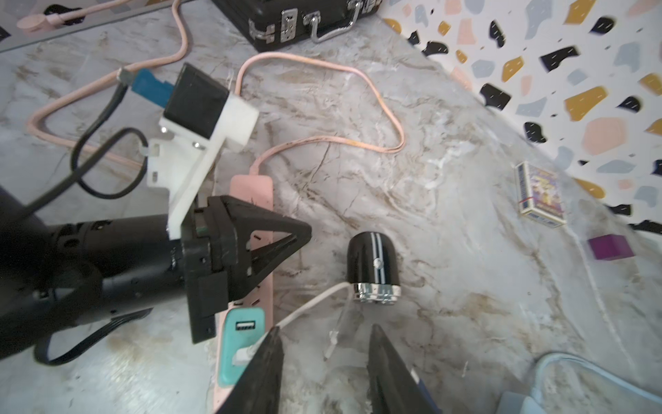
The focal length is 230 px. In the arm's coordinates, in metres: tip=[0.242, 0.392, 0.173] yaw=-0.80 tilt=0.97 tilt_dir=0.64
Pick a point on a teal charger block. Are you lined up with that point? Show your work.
Teal charger block: at (244, 319)
Spot straight below the gripper: (297, 339)
Error right in the picture: about -0.045 m
Error up in the picture: about 0.011 m
Picture right, in the arm's axes = (cos(yaw), sin(yaw)) = (cos(-0.80), sin(-0.80)) = (0.697, -0.717)
Picture up, in the arm's axes = (-sin(yaw), cos(yaw)) = (0.717, 0.697)
Move = error right * picture right + error up * picture up = -0.045 * (0.697, -0.717) + 0.011 * (0.717, 0.697) = (-0.023, 0.040) m
Goal = tip + move = (0.242, 0.392) + (-0.023, 0.040) = (0.219, 0.432) m
Length of the move = sqrt((-0.023)^2 + 0.040^2) = 0.046 m
Lined up (within 0.02 m)? 0.046 >= 0.02, so no
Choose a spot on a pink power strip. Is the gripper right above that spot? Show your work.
Pink power strip: at (251, 188)
Spot straight below the gripper: (297, 339)
Error right in the picture: about -0.059 m
Error up in the picture: about 0.130 m
Picture right, in the arm's axes = (cos(yaw), sin(yaw)) = (cos(-0.80), sin(-0.80)) = (0.697, -0.717)
Picture up, in the arm's axes = (-sin(yaw), cos(yaw)) = (0.717, 0.697)
Move = error right * picture right + error up * picture up = -0.059 * (0.697, -0.717) + 0.130 * (0.717, 0.697) = (0.052, 0.133) m
Goal = tip + move = (0.242, 0.392) + (0.052, 0.133) = (0.294, 0.525) m
Length of the move = sqrt(0.052^2 + 0.133^2) = 0.143 m
Lined up (within 0.02 m)? 0.143 >= 0.02, so no
